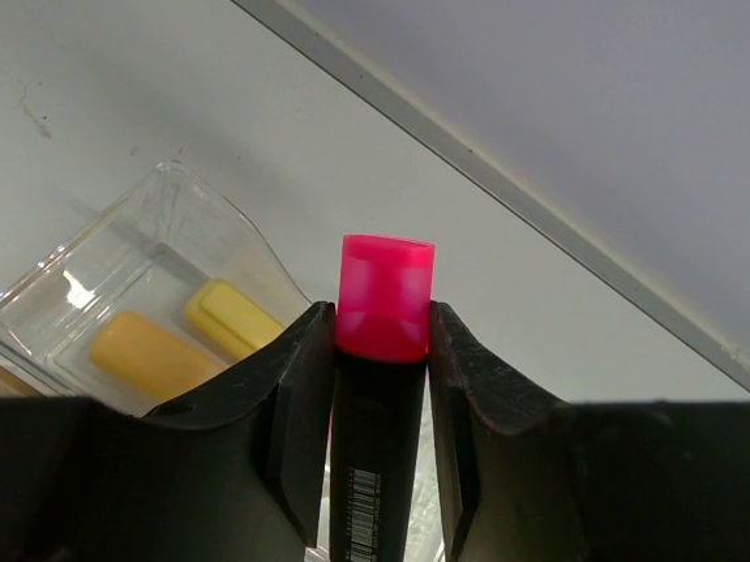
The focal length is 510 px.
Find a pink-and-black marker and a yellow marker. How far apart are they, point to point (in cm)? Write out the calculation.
Pink-and-black marker: at (381, 333), depth ≈ 12.6 cm
Yellow marker: at (219, 310), depth ≈ 21.8 cm
Difference in the image plane ≈ 7.3 cm
Depth difference = 21.8 - 12.6 = 9.2 cm
Distance = √(difference in the image plane² + depth difference²) = √(7.3² + 9.2²) = 11.7 cm
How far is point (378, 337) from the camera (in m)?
0.13
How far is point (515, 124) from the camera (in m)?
0.33
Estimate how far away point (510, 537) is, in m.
0.06
